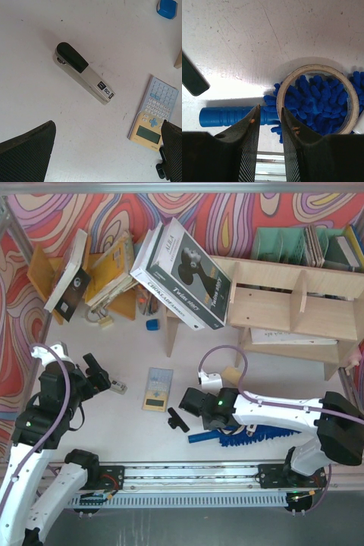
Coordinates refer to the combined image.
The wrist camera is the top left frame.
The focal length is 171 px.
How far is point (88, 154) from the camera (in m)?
0.357
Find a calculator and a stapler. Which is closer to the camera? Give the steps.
Calculator: pixel (153, 117), depth ≈ 39.3 cm
Stapler: pixel (84, 73), depth ≈ 32.6 cm
Comparison: 32.6 < 39.3
Closer: stapler
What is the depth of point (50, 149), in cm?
13.6
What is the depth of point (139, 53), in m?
0.418
